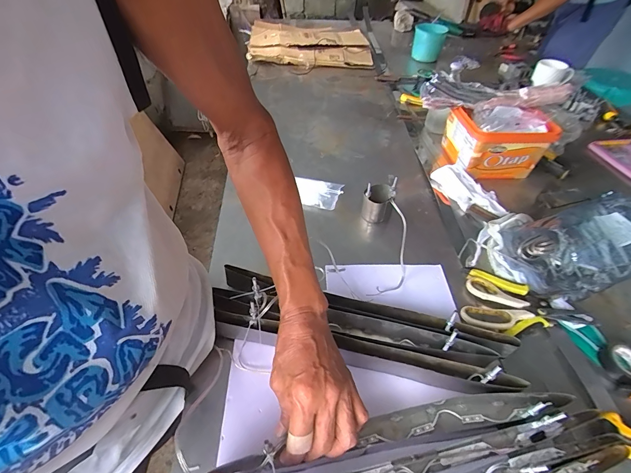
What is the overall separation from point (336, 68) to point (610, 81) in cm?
118.9

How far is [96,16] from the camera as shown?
0.625ft

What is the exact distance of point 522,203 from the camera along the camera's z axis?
730mm

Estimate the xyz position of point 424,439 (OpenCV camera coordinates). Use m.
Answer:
(0.127, 0.235, 0.376)

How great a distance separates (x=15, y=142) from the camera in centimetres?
17.7

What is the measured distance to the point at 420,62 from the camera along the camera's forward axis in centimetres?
140.8

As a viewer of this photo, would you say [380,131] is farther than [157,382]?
Yes

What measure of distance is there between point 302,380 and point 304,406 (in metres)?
0.021

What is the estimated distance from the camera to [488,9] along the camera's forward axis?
2199mm

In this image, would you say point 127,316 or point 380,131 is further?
point 380,131

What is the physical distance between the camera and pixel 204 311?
0.421 meters

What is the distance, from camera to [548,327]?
1.552 ft

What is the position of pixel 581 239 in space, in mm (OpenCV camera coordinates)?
(412, 4, 502)

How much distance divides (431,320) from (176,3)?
17.26 inches

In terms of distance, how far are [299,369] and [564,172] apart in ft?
2.545

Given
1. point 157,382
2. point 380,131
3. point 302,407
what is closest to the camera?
point 302,407

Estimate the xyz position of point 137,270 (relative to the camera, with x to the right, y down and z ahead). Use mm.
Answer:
(-153, 30, 280)

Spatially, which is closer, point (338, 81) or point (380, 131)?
point (380, 131)

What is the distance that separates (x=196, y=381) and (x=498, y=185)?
28.48 inches

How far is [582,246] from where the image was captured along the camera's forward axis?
0.507 m

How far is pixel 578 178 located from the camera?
0.748 metres

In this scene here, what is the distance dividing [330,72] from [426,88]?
23.24 inches

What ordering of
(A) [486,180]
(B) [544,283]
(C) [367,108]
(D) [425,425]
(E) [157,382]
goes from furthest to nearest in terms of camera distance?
1. (C) [367,108]
2. (A) [486,180]
3. (B) [544,283]
4. (D) [425,425]
5. (E) [157,382]
